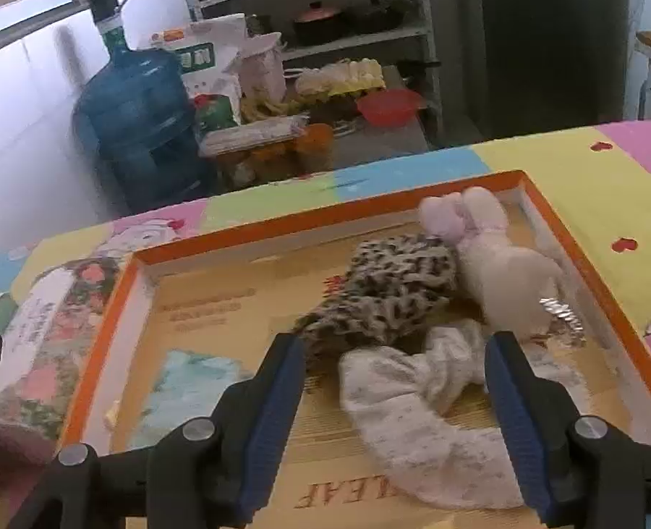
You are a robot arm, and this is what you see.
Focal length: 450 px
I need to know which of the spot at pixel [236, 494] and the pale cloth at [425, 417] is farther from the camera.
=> pale cloth at [425, 417]
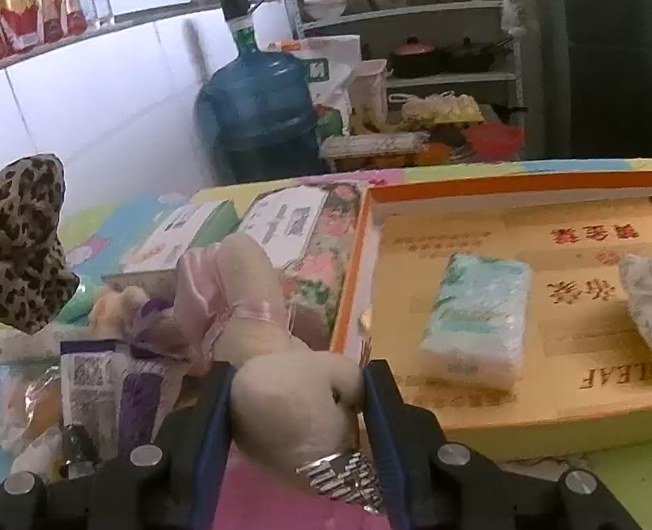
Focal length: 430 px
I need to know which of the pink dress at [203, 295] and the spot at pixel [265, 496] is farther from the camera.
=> spot at pixel [265, 496]
